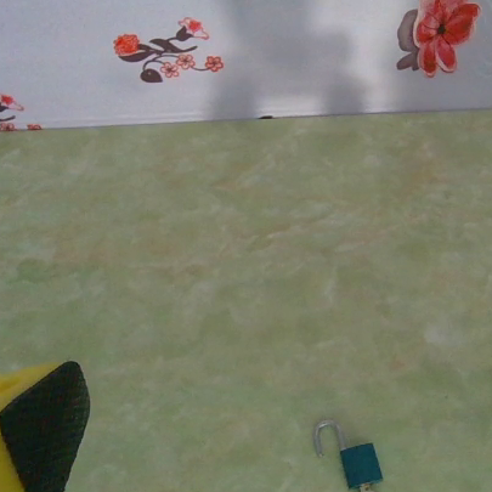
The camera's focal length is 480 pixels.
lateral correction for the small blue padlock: 29 millimetres to the right
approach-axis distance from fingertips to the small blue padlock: 136 millimetres
